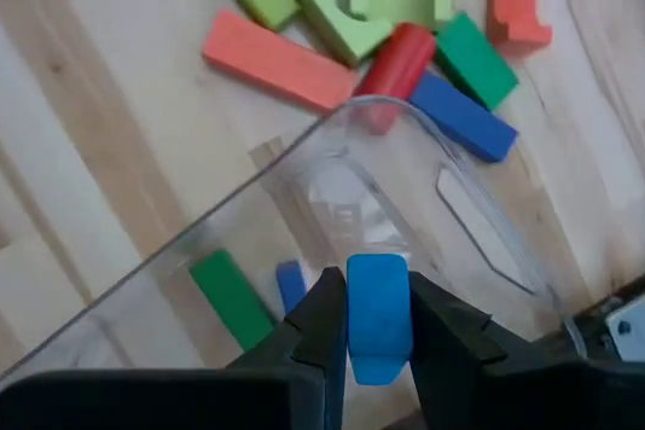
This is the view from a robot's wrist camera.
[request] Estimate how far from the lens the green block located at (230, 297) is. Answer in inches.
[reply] It's about 9.3 inches away.
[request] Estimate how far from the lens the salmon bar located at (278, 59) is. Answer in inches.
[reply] It's about 9.0 inches away.
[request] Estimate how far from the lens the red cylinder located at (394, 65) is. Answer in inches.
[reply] It's about 9.0 inches away.
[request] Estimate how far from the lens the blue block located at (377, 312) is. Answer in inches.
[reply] It's about 3.6 inches away.
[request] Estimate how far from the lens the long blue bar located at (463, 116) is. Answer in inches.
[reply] It's about 9.8 inches away.
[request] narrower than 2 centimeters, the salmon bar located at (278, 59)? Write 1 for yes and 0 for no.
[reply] 0
